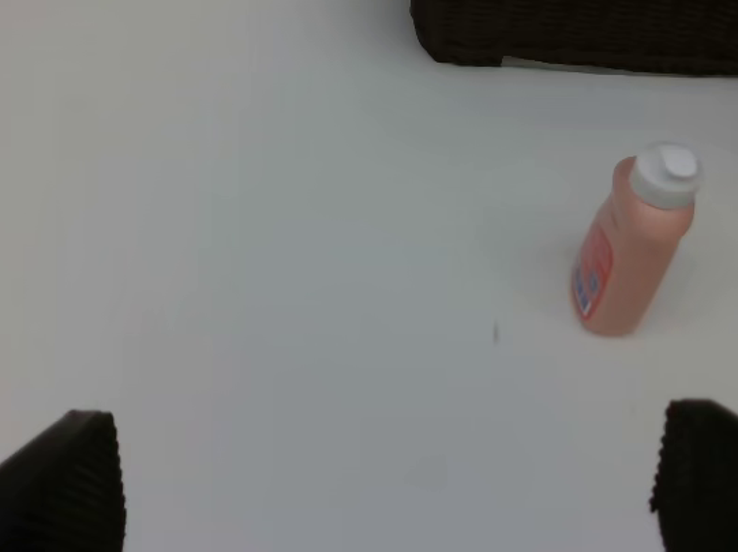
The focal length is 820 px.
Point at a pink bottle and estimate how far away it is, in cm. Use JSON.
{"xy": [640, 225], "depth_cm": 34.2}
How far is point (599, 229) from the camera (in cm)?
37.7
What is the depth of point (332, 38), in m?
0.55
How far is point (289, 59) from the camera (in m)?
0.54
